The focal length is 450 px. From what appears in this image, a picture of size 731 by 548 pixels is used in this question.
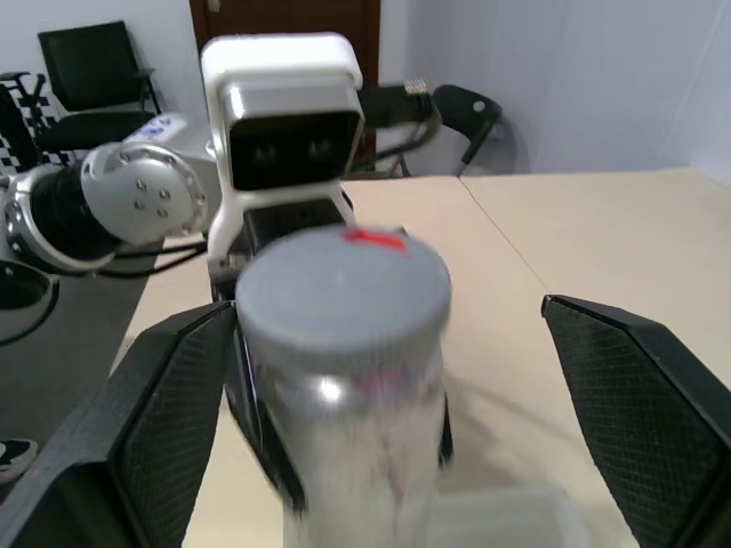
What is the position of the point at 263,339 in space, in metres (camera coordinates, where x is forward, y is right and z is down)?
(0.087, -0.017, 0.014)

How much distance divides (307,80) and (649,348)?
0.108 m

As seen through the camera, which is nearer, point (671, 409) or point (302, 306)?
point (671, 409)

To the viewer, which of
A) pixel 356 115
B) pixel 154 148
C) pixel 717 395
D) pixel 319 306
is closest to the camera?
pixel 717 395

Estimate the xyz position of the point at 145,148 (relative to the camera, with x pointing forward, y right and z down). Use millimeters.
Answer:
(228, -104, -59)

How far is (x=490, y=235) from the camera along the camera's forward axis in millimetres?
564

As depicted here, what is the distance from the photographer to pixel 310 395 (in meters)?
0.088

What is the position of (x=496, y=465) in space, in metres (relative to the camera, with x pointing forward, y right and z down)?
(0.294, 0.094, 0.131)

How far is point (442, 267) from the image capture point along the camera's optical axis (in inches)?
3.95

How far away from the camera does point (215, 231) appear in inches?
6.99

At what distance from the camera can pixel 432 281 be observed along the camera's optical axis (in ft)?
0.309

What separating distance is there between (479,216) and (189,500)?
580mm

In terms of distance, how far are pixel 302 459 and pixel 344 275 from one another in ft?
0.139

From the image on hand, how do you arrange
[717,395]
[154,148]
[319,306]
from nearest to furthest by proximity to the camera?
[717,395], [319,306], [154,148]

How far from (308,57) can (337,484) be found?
112 millimetres

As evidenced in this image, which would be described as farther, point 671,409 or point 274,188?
point 274,188

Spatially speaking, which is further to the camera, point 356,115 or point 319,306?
point 356,115

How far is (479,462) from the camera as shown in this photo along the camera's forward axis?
29.6 cm

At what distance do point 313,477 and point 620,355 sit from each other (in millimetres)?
68

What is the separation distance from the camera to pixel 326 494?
10.1cm

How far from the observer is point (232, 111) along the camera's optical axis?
125 mm

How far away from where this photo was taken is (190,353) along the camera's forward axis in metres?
0.076

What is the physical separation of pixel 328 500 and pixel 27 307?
273 millimetres
